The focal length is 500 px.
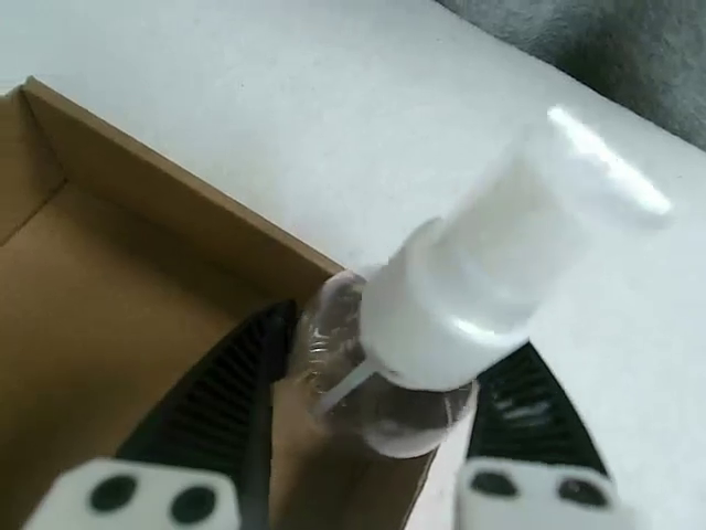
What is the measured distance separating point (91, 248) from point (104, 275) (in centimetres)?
1.1

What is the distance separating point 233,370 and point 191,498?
0.034 m

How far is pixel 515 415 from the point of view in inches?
3.68

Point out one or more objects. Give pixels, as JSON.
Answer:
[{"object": "clear bottle", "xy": [353, 381]}]

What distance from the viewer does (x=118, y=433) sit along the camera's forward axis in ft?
0.523

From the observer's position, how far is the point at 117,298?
0.568ft

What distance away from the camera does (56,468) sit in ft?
0.500

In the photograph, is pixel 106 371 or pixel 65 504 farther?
pixel 106 371

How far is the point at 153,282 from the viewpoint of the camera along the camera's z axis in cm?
17.8

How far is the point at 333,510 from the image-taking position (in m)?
0.163

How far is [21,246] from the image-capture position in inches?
6.77

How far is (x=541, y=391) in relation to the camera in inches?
3.88

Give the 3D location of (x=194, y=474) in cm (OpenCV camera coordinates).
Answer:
(-2.6, 3.2, 7.6)

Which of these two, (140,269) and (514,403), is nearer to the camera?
(514,403)

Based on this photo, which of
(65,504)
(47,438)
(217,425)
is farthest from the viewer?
(47,438)

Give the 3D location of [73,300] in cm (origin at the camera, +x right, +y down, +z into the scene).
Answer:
(-9.9, 1.2, 17.0)

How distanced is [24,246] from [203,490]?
14.1 centimetres

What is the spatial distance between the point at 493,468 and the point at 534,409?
0.020m
